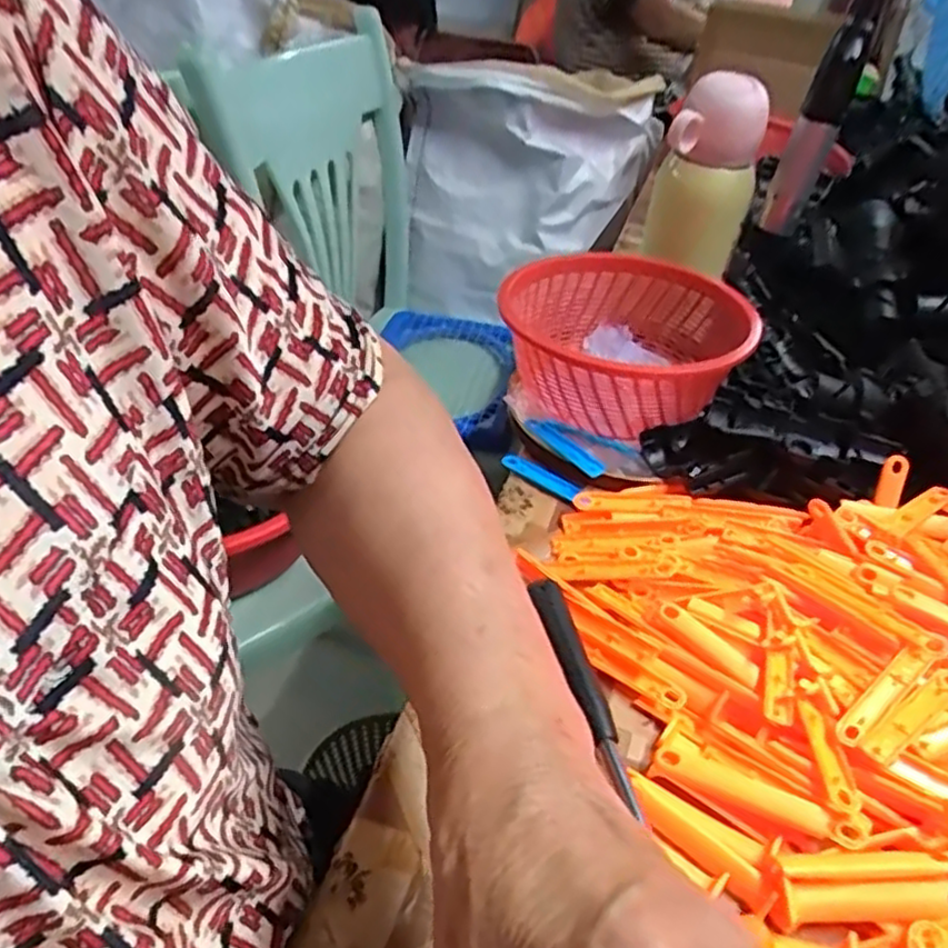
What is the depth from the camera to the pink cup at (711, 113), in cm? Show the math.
Edge pixels: (672, 122), (768, 122)
True size parallel to the image plane ≈ 7.2 cm
Apparent size = 768 - 672 = 96 px
Focal length ≈ 750 px
Depth = focal length * true size / apparent size = 750 * 7.2 / 96 = 56.2 cm
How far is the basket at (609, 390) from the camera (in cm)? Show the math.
Edge pixels: (505, 325), (763, 325)
True size parallel to the image plane ≈ 19.1 cm
Apparent size = 763 - 505 = 258 px
Depth = focal length * true size / apparent size = 750 * 19.1 / 258 = 55.5 cm
